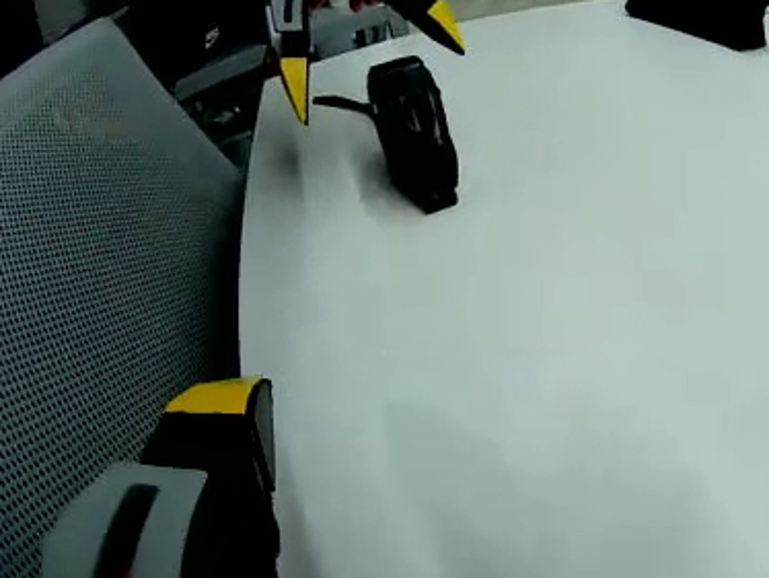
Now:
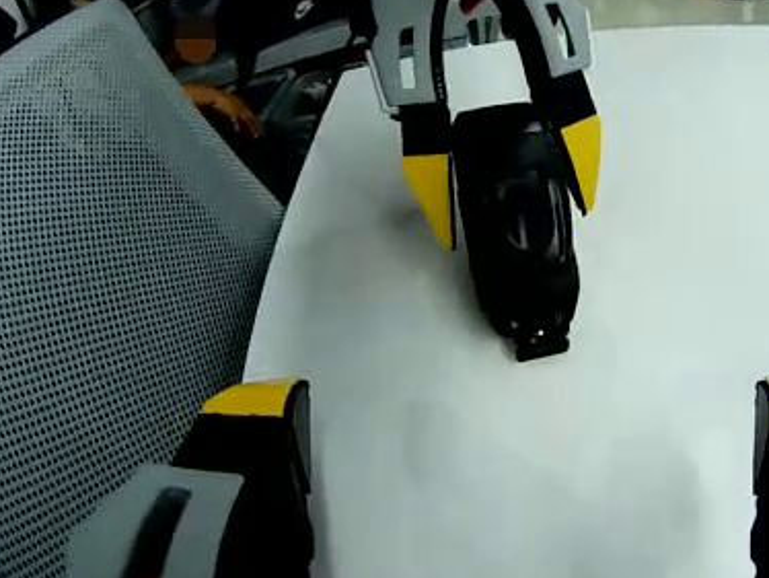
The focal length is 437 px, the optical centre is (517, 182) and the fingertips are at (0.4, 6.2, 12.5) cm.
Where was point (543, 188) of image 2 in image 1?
[425, 95]
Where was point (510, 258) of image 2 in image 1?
[411, 141]
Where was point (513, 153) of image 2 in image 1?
[405, 78]
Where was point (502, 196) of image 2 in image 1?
[402, 102]
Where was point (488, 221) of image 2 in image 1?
[395, 122]
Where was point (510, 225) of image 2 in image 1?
[408, 117]
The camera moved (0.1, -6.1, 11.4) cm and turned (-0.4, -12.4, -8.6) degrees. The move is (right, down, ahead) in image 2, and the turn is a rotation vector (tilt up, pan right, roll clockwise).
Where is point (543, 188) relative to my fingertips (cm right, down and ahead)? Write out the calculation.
Match in image 1: (425, 95)
Lens distortion: small
With the camera's turn undone = (425, 95) rotated by (0.4, 12.4, 8.6) degrees = (534, 88)
Parallax in y = 88 − 188 = -100 px
Pixels from centre = 88 − 182 = -94 px
Depth = (focal length × move down − pixels from centre × move ahead) ÷ parallax = (437 × (-6.1) − (-94) × 11.4) ÷ (-100) = (-2665.7 − (-1071.6)) ÷ (-100) = -1594.1 ÷ (-100) = 15.9 cm
Right of the camera = (x − centre x) × depth ÷ focal length = (543 − 517) × 15.9 ÷ 437 = 0.9 cm
Down from the camera = (y − centre y) × depth ÷ focal length = (188 − 182) × 15.9 ÷ 437 = 0.2 cm
Offset = (right, down, depth) − fingertips = (0.9, 0.2, 15.9) − (0.4, 6.2, 12.5) = (0.5, -6.0, 3.4) cm
Between the fingers? no
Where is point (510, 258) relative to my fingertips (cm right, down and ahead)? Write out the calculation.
Match in image 1: (411, 141)
Lens distortion: small
With the camera's turn undone = (411, 141) rotated by (0.4, 12.4, 8.6) degrees = (514, 131)
Parallax in y = 131 − 258 = -127 px
Pixels from centre = 131 − 182 = -51 px
Depth = (focal length × move down − pixels from centre × move ahead) ÷ parallax = (437 × (-6.1) − (-51) × 11.4) ÷ (-127) = (-2665.7 − (-581.4)) ÷ (-127) = -2084.3 ÷ (-127) = 16.4 cm
Right of the camera = (x − centre x) × depth ÷ focal length = (510 − 517) × 16.4 ÷ 437 = -0.3 cm
Down from the camera = (y − centre y) × depth ÷ focal length = (258 − 182) × 16.4 ÷ 437 = 2.9 cm
Offset = (right, down, depth) − fingertips = (-0.3, 2.9, 16.4) − (0.4, 6.2, 12.5) = (-0.7, -3.3, 3.9) cm
Between the fingers? no
